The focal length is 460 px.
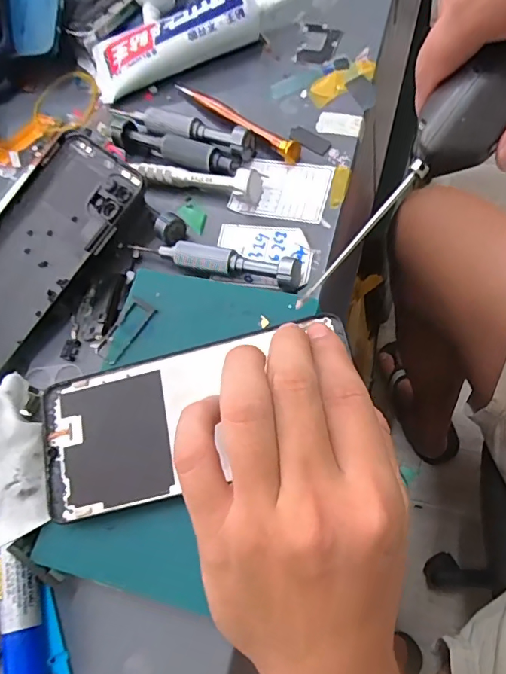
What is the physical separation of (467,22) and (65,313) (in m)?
0.249

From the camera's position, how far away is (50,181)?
0.331 metres

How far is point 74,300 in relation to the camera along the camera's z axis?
305 mm

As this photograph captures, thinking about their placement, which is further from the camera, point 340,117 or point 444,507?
point 444,507

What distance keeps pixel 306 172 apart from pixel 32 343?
0.641 feet

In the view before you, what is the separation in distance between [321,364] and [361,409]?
0.030 meters

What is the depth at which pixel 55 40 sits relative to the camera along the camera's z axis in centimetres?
37.6

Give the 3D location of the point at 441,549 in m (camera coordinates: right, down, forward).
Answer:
(0.371, 0.420, 0.800)

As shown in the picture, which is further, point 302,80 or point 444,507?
point 444,507

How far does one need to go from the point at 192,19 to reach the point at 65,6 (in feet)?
0.337

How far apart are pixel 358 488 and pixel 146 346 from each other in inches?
5.82

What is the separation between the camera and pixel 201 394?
23.3cm

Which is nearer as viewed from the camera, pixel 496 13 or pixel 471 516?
pixel 496 13

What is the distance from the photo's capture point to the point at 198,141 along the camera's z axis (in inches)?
12.59

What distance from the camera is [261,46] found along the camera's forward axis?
0.357 metres

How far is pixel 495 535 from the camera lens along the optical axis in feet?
1.602

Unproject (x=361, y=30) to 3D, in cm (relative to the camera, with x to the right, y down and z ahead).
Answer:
(7.6, -19.5, 33.9)

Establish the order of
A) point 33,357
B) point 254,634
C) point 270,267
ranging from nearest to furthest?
point 254,634, point 270,267, point 33,357

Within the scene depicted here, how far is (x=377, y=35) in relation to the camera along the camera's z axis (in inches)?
13.13

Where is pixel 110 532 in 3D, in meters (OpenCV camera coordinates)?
(-0.069, 0.098, 0.222)

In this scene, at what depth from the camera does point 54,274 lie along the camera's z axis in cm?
30.6

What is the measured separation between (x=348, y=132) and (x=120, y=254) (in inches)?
6.28

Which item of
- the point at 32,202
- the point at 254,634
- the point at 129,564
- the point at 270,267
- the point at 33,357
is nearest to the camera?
the point at 254,634
